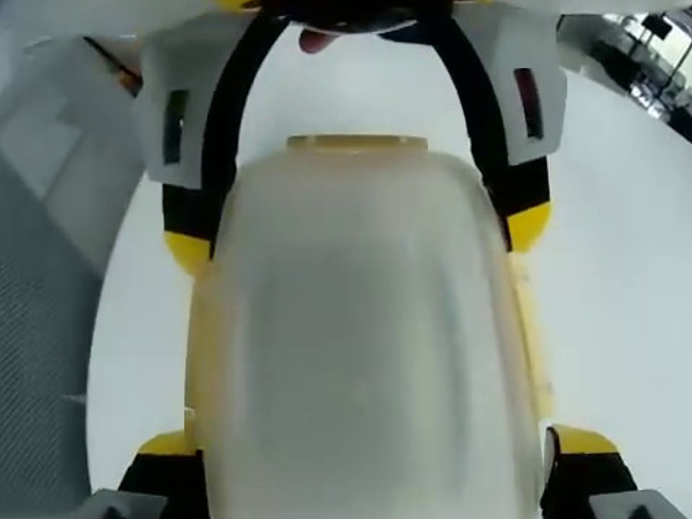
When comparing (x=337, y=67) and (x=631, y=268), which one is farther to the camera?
(x=337, y=67)

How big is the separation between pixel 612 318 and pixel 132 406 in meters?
0.354

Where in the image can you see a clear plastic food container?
(364, 364)

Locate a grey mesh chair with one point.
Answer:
[9, 322]

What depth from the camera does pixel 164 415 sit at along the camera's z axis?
0.145 metres

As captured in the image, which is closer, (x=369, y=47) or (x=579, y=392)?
(x=579, y=392)

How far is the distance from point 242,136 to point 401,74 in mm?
194

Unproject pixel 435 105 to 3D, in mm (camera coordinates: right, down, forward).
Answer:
(88, -161, 278)

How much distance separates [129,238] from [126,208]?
37 mm

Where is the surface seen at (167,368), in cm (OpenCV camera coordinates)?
(-11.2, 6.4, 15.8)

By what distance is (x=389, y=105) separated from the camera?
273 mm

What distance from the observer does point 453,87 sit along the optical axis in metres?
0.299

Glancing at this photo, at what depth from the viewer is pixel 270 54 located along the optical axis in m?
0.339

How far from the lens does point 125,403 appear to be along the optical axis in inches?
5.74

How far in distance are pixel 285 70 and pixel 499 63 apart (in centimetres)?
32.7

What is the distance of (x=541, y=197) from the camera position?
3.56 inches

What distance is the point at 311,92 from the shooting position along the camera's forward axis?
0.931 feet

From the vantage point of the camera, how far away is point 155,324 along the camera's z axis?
0.171m

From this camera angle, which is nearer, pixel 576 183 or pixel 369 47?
pixel 576 183
